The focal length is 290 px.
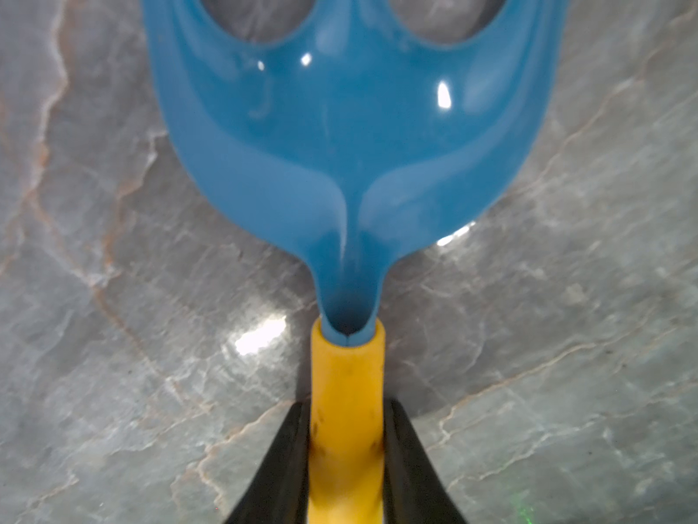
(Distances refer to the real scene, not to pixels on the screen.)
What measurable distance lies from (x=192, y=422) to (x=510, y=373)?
0.345ft

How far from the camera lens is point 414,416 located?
0.322 ft

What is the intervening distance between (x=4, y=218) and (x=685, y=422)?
0.207 meters

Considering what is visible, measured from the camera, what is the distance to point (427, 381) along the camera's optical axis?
0.092m

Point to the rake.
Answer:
[346, 149]

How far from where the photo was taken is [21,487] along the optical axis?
0.117m

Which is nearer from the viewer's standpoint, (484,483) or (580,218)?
(580,218)

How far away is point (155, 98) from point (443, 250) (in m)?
0.072

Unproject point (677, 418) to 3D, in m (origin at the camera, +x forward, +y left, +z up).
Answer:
(0.100, -0.107, -0.048)

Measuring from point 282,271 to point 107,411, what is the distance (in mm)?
82

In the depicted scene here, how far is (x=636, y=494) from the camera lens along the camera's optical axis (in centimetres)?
11.7

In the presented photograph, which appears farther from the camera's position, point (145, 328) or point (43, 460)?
point (43, 460)

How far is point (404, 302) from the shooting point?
0.080 meters

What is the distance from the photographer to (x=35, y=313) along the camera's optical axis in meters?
0.082

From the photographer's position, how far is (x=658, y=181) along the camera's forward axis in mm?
68

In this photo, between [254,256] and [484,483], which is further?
[484,483]

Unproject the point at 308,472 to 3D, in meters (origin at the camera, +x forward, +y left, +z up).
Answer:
(0.078, 0.011, -0.051)

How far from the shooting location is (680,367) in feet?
0.297
